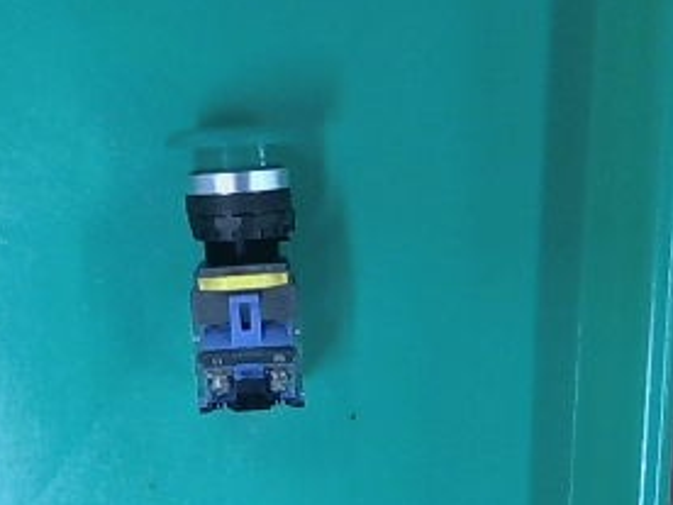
camera range to the spot at pixel <152, 40>:
12.9 inches.
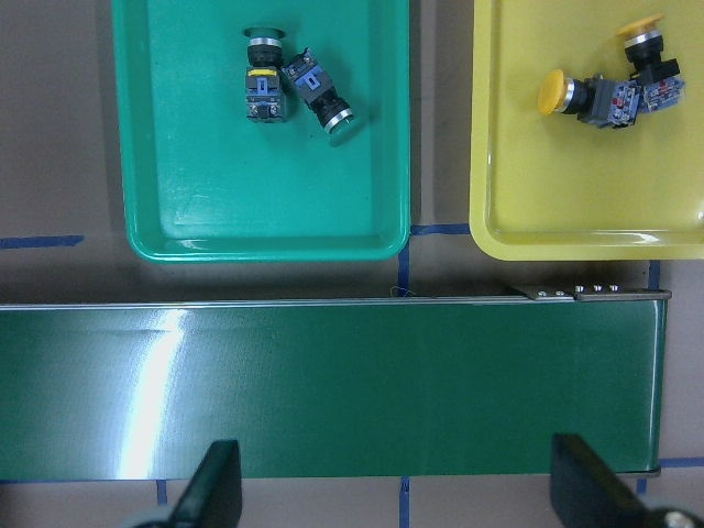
camera range to the spot at pixel <361, 300>:
16.9 inches.
